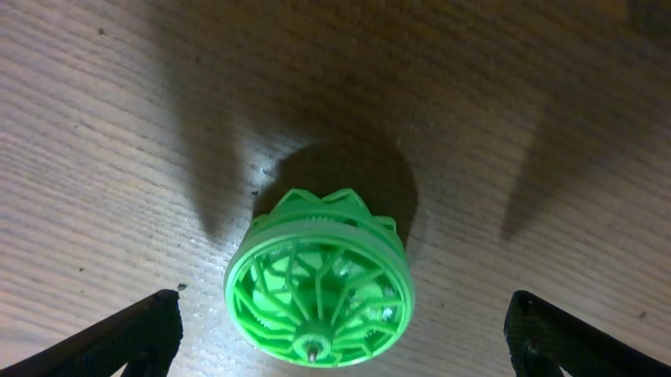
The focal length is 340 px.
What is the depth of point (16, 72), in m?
0.088
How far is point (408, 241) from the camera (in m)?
0.109
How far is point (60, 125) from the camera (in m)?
0.095
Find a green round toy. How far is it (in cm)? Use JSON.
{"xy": [320, 291], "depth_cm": 8.2}
